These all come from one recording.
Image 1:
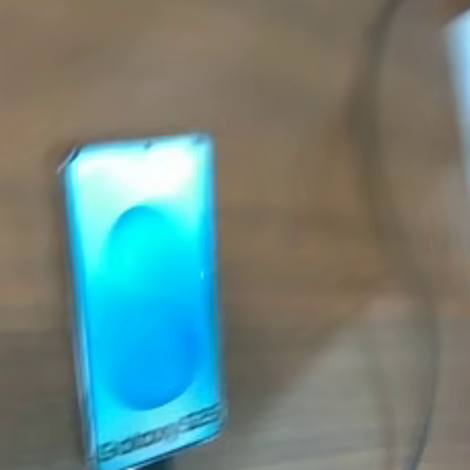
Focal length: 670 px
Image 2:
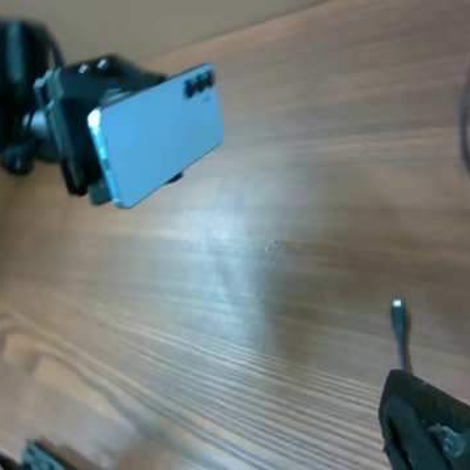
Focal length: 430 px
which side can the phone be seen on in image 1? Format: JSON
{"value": "left"}
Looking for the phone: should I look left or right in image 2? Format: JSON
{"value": "left"}
